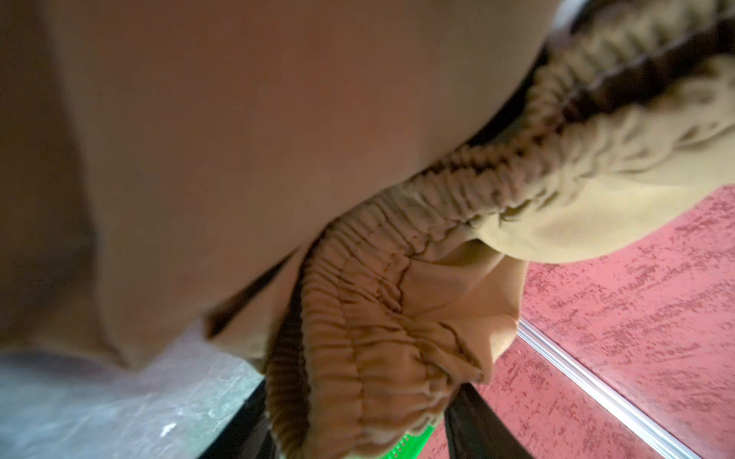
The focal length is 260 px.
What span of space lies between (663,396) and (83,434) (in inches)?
31.71

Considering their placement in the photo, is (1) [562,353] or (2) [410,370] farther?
(1) [562,353]

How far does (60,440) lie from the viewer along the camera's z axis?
0.207 ft

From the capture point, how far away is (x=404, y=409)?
65 mm

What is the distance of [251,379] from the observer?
11.9 cm

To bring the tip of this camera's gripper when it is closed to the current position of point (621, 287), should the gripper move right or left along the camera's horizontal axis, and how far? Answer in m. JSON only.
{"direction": "right", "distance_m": 0.421}

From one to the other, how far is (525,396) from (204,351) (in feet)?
2.52

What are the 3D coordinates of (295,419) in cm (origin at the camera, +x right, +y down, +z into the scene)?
(-1.8, 4.8, 6.9)

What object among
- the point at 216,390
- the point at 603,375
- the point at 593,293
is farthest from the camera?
the point at 603,375

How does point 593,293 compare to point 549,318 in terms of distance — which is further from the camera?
point 549,318

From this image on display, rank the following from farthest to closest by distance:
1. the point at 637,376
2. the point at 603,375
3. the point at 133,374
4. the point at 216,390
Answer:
the point at 603,375
the point at 637,376
the point at 216,390
the point at 133,374

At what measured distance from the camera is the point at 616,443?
56.1 cm

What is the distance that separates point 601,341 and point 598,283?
0.16m

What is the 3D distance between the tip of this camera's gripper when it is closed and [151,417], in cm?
7.0

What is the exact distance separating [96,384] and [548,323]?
0.77 meters

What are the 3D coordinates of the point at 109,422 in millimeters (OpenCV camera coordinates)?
(-71, 50, 71)

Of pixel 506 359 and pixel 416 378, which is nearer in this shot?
pixel 416 378

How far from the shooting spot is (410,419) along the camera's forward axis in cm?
6.6

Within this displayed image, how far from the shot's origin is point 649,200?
0.259 ft

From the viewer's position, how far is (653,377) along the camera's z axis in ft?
1.57

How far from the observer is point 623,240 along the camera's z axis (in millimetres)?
92

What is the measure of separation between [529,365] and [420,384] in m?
0.76

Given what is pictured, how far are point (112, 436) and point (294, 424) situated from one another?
56 millimetres

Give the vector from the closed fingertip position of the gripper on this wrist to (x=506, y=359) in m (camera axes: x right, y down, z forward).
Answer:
(0.364, 0.265, 0.568)

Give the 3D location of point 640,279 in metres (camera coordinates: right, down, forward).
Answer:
(0.418, 0.073, 0.390)

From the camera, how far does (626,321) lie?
1.486 feet

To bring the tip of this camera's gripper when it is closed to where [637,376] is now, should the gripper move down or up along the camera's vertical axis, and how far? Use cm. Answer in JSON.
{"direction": "down", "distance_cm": 22.5}
